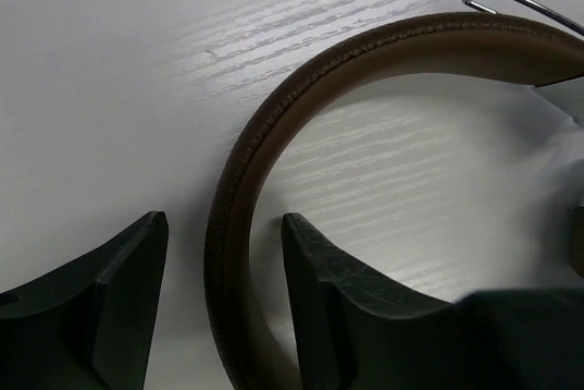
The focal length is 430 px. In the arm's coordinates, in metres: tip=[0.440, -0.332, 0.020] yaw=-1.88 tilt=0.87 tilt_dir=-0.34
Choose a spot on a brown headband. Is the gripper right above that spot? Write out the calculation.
Brown headband: at (505, 48)
Spot straight below the gripper: (222, 220)
Offset right in the image: about 0.077 m
Offset up in the image: about 0.050 m
Image right, in the arm's axes = (cos(yaw), sin(yaw)) = (cos(-1.88), sin(-1.88)) = (-0.304, -0.953)
Image up, in the arm's axes = (-sin(yaw), cos(yaw)) = (0.953, -0.304)
Move = offset right * image right + offset up * image up = 0.077 * (-0.304, -0.953) + 0.050 * (0.953, -0.304) = (0.024, -0.089) m
Goal = tip + move = (0.440, -0.332) + (0.024, -0.089) = (0.464, -0.421) m
Length of the move = sqrt(0.024^2 + (-0.089)^2) = 0.092 m
Lined up (within 0.02 m)? 0.092 >= 0.02, so no
